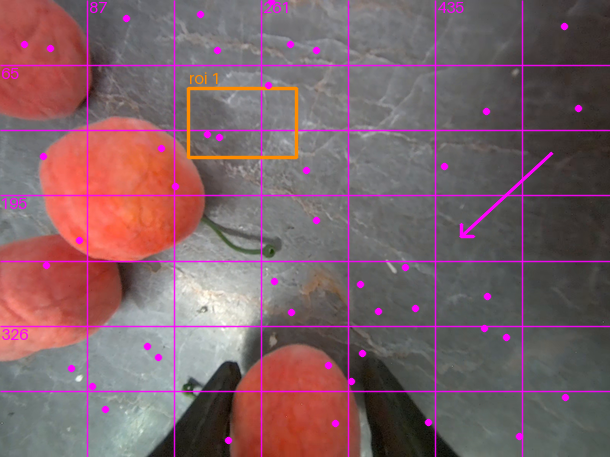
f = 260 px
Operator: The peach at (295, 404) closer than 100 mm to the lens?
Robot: Yep
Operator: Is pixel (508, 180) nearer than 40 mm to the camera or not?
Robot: Nope
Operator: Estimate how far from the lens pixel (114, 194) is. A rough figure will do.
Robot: 64 mm
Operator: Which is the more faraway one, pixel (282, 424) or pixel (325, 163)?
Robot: Pixel (325, 163)
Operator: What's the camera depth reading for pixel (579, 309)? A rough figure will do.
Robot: 87 mm
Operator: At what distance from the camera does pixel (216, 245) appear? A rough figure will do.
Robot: 102 mm
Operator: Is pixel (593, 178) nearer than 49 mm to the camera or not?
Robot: Nope
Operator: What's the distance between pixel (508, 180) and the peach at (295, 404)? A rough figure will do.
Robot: 94 mm
